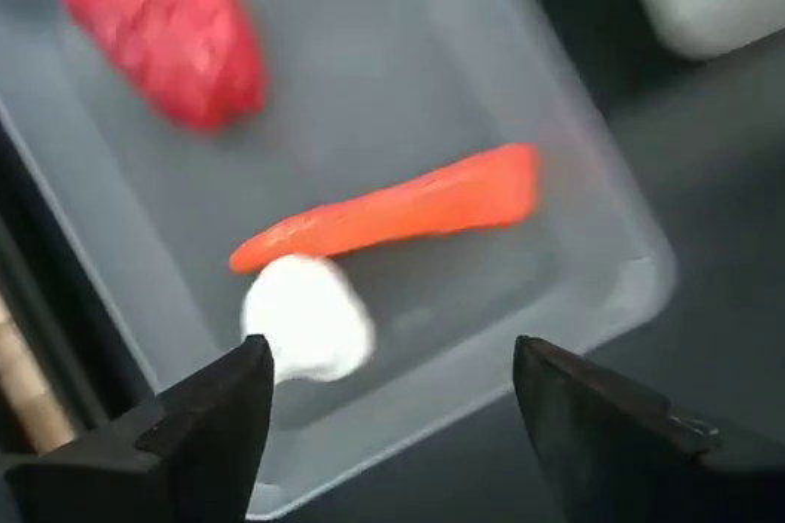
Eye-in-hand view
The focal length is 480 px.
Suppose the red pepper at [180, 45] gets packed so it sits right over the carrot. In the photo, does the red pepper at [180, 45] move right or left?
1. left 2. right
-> 2
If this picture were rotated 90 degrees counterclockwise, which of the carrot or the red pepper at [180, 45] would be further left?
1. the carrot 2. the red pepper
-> 2
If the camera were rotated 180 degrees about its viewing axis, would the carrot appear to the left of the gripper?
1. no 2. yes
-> 2
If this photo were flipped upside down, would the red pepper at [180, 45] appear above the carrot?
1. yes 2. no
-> 2
